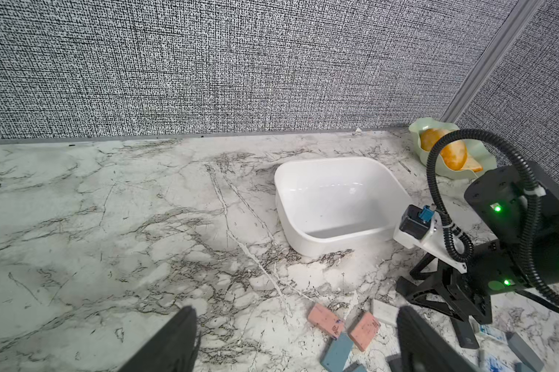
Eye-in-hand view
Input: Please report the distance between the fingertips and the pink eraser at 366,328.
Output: Roughly 29.4 cm.
